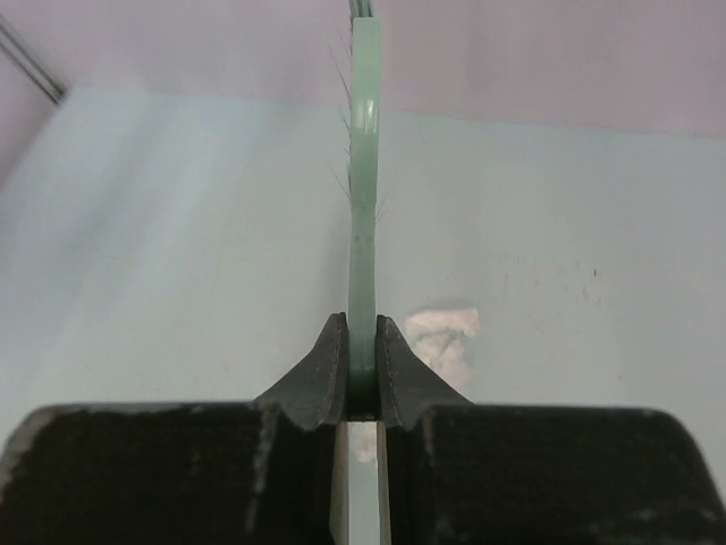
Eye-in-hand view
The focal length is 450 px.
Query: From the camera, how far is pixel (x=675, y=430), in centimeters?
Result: 3 cm
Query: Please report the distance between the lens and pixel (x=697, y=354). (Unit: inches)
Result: 19 in
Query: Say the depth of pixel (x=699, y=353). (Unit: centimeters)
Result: 48 cm
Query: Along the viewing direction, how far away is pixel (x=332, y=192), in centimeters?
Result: 64 cm
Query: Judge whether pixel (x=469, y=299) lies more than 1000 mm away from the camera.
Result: nope
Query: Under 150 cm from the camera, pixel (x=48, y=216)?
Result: yep
